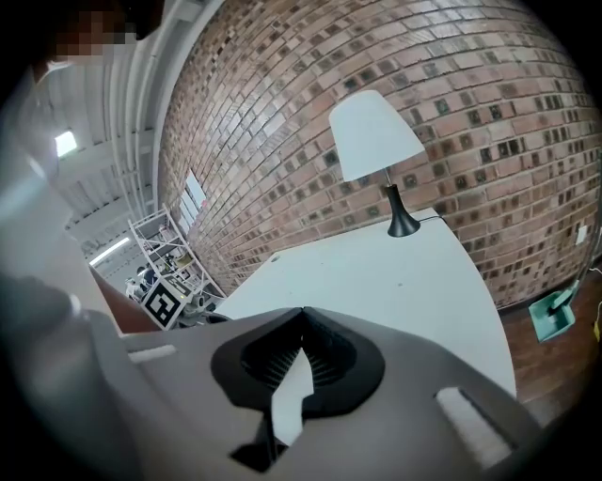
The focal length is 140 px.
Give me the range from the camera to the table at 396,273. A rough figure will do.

approx. 25cm

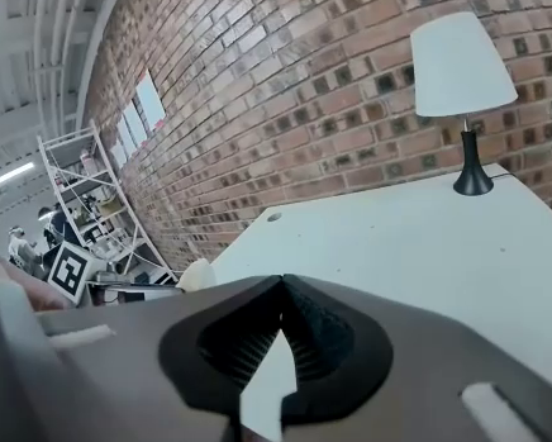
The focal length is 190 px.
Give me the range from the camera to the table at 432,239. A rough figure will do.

approx. 29cm

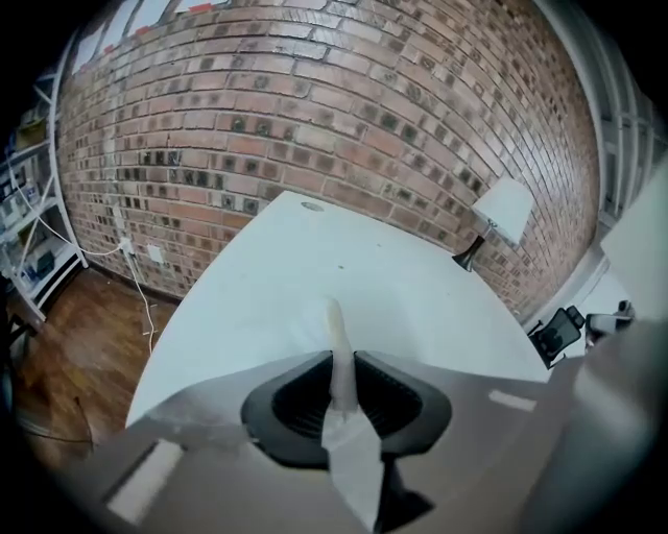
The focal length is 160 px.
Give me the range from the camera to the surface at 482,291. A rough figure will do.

approx. 41cm

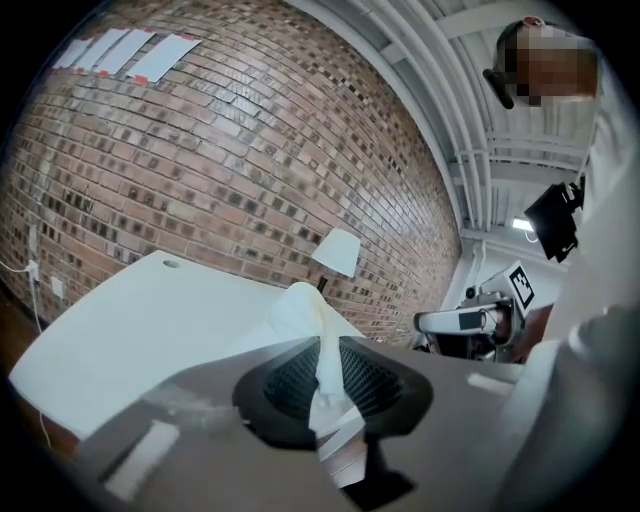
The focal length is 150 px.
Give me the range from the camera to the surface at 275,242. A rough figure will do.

approx. 65cm

